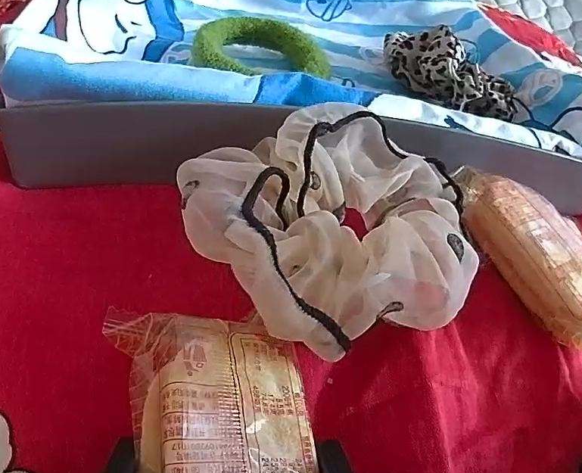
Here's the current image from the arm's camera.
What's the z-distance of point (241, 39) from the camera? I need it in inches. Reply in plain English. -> The camera is separated from point (241, 39) by 10.2 inches.
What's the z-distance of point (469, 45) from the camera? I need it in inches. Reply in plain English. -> The camera is separated from point (469, 45) by 12.6 inches.
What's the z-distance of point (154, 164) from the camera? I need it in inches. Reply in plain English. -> The camera is separated from point (154, 164) by 6.9 inches.
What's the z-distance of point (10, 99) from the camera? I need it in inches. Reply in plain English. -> The camera is separated from point (10, 99) by 5.6 inches.
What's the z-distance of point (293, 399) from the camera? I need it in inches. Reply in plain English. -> The camera is separated from point (293, 399) by 4.2 inches.
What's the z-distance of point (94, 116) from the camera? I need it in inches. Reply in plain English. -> The camera is separated from point (94, 116) by 6.1 inches.
